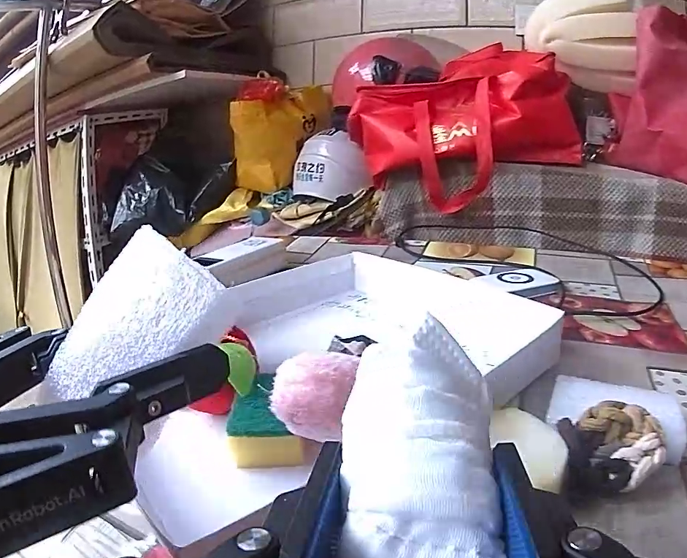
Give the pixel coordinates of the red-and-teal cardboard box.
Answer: Not visible.
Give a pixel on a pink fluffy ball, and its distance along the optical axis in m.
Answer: (x=315, y=399), 0.195 m
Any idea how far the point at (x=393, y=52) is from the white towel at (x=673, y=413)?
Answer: 0.858 m.
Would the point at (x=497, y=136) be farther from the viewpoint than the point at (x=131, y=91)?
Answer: No.
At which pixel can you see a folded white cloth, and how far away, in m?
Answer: (x=425, y=472), 0.089 m
